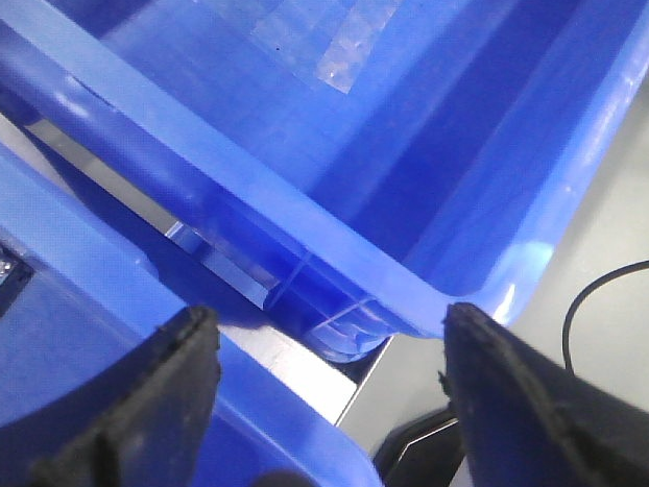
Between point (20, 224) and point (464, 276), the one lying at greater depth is point (464, 276).
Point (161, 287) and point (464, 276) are 11.7 centimeters apart.
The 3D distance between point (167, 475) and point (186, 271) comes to 23.2 centimeters.
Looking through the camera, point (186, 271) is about 32.1 centimeters away.
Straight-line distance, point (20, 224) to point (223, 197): 6.5 centimeters.
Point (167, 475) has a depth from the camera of 9.7 centimeters.
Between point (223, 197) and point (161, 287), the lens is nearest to point (161, 287).
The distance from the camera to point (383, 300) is 17.4 centimeters.
